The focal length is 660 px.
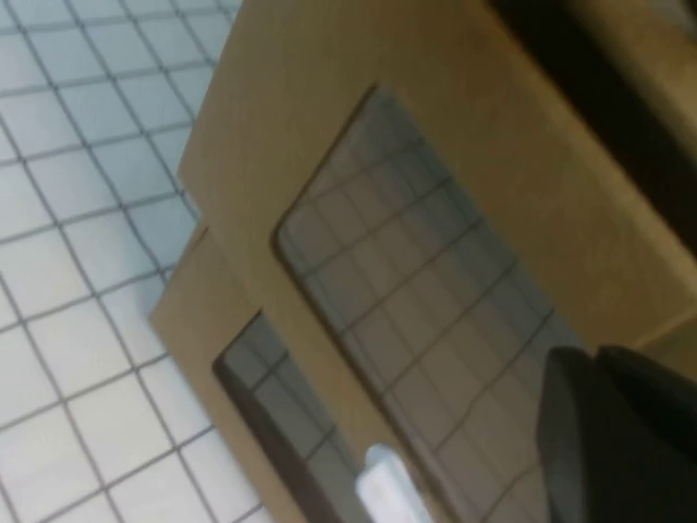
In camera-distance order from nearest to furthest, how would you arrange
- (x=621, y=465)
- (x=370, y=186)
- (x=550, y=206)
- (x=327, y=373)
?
(x=621, y=465) < (x=550, y=206) < (x=370, y=186) < (x=327, y=373)

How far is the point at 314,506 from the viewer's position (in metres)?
0.33

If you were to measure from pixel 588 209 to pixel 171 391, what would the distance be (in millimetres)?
273

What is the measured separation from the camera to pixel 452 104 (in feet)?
0.60

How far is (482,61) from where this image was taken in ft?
0.57

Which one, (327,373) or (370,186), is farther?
(327,373)

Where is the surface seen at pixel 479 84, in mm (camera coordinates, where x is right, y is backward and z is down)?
(37, -177, -49)

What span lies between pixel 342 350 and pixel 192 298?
11.3cm

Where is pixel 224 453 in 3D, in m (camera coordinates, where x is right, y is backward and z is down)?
(-0.064, -0.368, 0.103)

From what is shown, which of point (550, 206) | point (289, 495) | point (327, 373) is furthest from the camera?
point (289, 495)

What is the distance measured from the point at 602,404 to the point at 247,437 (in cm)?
28.8

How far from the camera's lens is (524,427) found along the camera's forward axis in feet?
0.71

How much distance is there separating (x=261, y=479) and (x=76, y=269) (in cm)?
16.3

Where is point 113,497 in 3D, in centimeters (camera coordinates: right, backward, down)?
(-11.3, -33.3, 11.5)

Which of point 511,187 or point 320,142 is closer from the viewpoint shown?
point 511,187

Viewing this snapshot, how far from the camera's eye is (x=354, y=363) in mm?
258

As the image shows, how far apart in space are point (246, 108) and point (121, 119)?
0.24m

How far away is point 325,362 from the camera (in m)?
0.27

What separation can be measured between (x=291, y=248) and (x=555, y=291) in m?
0.12

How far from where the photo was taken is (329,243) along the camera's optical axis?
0.819 ft

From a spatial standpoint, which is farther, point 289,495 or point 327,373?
point 289,495

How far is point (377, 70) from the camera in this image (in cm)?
19.9

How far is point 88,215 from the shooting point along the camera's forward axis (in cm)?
41.0
